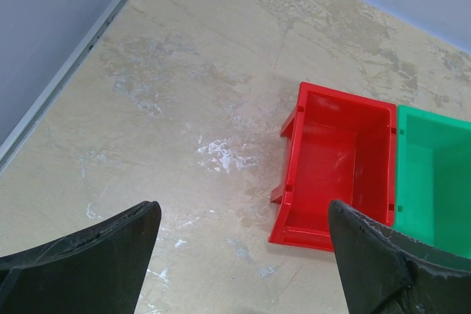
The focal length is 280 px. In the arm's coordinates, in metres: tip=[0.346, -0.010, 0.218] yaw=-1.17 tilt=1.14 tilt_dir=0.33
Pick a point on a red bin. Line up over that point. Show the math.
Red bin: at (339, 127)
Where the gripper would land: (221, 229)
Offset right in the picture ≈ 0.152 m
Offset up in the picture ≈ 0.136 m
Picture right, in the arm's axes = (cos(yaw), sin(yaw)) = (cos(-1.17), sin(-1.17)) = (0.390, -0.921)
Picture up, in the arm's axes = (-sin(yaw), cos(yaw)) = (0.921, 0.390)
Move = offset right × picture right + offset up × picture up = 0.152 × (0.390, -0.921) + 0.136 × (0.921, 0.390) = (0.185, -0.087) m
Goal = tip + move = (0.346, -0.010) + (0.185, -0.087) = (0.531, -0.097) m
Length of the move = √(0.185² + (-0.087)²) = 0.204 m
Already lined up (within 0.02 m)? 0.204 ≥ 0.02, so no
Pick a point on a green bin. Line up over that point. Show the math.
Green bin: at (444, 209)
Where the gripper would land: (221, 229)
Offset right in the picture ≈ 0.291 m
Offset up in the picture ≈ 0.029 m
Picture right, in the arm's axes = (cos(yaw), sin(yaw)) = (cos(-1.17), sin(-1.17)) = (0.390, -0.921)
Picture up, in the arm's axes = (-sin(yaw), cos(yaw)) = (0.921, 0.390)
Move = offset right × picture right + offset up × picture up = 0.291 × (0.390, -0.921) + 0.029 × (0.921, 0.390) = (0.140, -0.257) m
Goal = tip + move = (0.346, -0.010) + (0.140, -0.257) = (0.486, -0.267) m
Length of the move = √(0.140² + (-0.257)²) = 0.293 m
Already lined up (within 0.02 m)? 0.293 ≥ 0.02, so no
